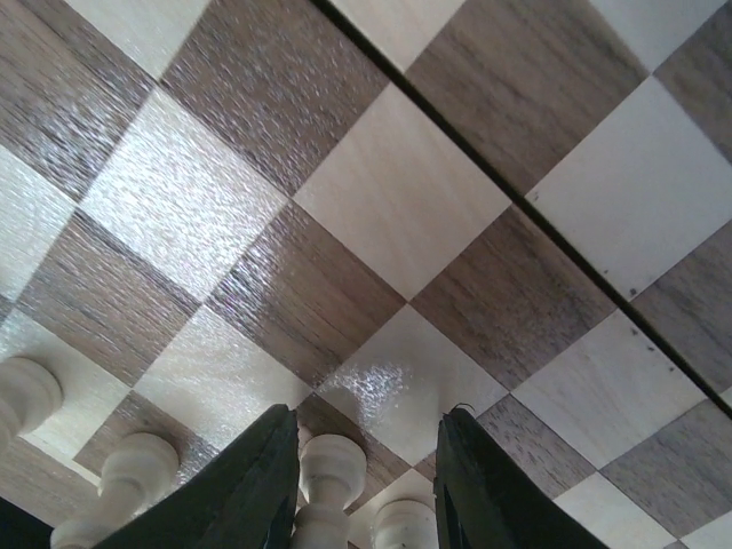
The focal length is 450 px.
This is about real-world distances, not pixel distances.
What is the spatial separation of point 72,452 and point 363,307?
0.085 meters

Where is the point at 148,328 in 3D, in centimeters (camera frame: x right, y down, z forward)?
(-4.7, 1.2, 9.7)

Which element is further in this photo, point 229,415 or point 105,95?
point 229,415

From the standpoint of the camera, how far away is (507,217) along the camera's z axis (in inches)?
3.26

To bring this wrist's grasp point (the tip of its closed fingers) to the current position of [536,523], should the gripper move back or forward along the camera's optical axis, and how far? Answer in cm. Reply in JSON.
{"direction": "back", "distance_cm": 4.3}

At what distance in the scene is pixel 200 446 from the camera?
4.24 inches

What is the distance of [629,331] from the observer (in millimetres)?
89

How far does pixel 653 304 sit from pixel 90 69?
11.4 centimetres

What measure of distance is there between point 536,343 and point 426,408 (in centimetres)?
2.8

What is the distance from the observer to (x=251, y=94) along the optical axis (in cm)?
7.8

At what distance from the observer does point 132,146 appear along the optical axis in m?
0.083

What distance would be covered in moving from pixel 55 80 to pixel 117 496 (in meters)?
0.083

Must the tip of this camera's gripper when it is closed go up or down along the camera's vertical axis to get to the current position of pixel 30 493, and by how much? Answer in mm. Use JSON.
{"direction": "down", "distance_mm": 24}

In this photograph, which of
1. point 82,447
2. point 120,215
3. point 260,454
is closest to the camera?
point 260,454

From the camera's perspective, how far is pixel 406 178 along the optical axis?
0.268 ft

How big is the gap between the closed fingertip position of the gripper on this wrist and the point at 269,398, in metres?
0.024

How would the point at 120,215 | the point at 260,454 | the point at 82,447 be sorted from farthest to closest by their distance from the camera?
the point at 82,447 > the point at 120,215 > the point at 260,454

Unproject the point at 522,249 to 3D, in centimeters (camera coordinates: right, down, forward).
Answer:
(2.9, -0.5, 8.5)

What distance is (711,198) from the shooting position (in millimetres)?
80

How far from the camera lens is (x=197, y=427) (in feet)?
0.346

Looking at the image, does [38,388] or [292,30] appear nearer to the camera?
[292,30]

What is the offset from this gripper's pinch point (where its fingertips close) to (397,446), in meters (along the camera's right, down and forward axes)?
(0.006, 0.006, 0.008)

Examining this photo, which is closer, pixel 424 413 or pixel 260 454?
pixel 260 454

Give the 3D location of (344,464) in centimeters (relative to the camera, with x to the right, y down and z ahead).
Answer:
(-0.5, 4.2, 9.8)

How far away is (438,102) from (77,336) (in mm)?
91

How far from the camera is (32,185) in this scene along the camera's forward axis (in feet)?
0.284
